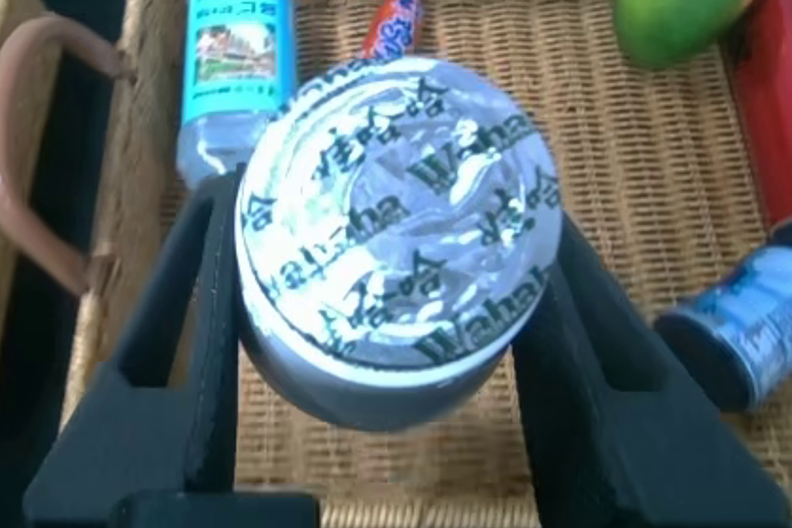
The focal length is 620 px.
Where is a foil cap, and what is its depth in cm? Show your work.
Location: (399, 216)
Edges: (237, 213), (560, 213)
Apparent size = 560 - 237 = 323 px
Actual size ≈ 4.5 cm
Depth = focal length × actual size / apparent size = 620 × 4.5 / 323 = 8.6 cm
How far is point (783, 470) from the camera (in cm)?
27.0
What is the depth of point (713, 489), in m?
0.07
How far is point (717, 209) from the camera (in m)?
0.33
